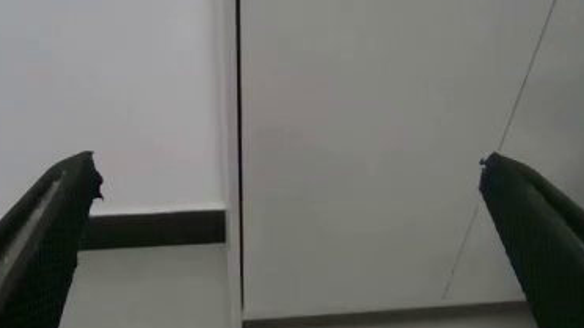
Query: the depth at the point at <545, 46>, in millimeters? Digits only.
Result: 387
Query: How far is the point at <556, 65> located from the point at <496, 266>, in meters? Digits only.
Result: 0.229
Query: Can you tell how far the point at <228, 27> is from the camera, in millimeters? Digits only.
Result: 333
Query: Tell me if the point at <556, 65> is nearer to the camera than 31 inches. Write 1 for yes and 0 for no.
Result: 1
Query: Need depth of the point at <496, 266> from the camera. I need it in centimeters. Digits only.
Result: 54.1
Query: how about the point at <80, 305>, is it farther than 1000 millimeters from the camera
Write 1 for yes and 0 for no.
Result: 0
